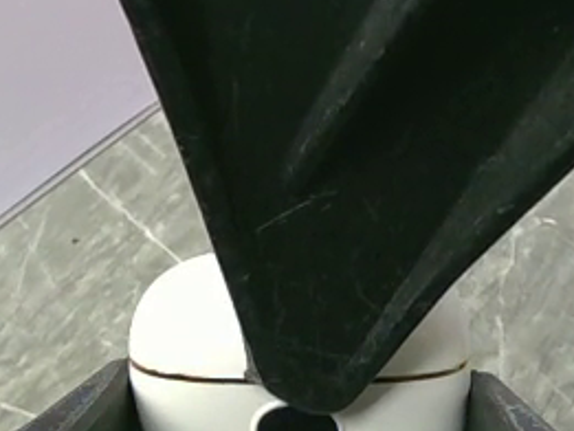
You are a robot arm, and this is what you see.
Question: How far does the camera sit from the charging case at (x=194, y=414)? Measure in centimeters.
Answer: 13 cm

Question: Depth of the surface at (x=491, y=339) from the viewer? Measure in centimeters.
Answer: 45 cm

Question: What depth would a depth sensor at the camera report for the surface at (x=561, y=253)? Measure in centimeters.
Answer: 48 cm

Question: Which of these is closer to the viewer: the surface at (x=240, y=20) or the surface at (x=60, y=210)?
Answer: the surface at (x=240, y=20)

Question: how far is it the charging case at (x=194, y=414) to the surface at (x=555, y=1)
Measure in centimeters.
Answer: 8 cm

